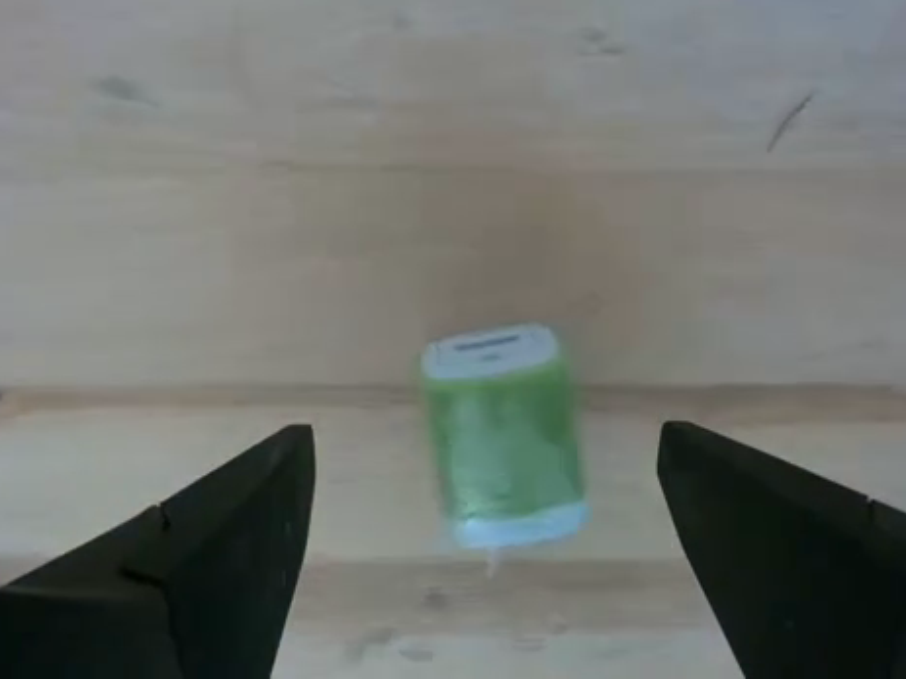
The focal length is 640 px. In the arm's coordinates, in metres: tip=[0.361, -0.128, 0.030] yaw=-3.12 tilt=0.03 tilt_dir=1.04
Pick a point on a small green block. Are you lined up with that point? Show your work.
Small green block: pixel (503, 439)
Where the gripper would land: (477, 393)
Error right in the image ≈ 0.006 m
Error up in the image ≈ -0.009 m
Image right, in the arm's axes = (cos(yaw), sin(yaw)) = (cos(-3.12), sin(-3.12)) = (-1.000, -0.022)
Image up, in the arm's axes = (-sin(yaw), cos(yaw)) = (0.022, -1.000)
Move = error right * image right + error up * image up = 0.006 * (-1.000, -0.022) + (-0.009) * (0.022, -1.000) = (-0.006, 0.009) m
Target = tip + move = (0.361, -0.128) + (-0.006, 0.009) = (0.355, -0.119) m
Length of the move = sqrt((-0.006)^2 + 0.009^2) = 0.011 m
Lined up (within 0.02 m)? 0.011 < 0.02, so yes
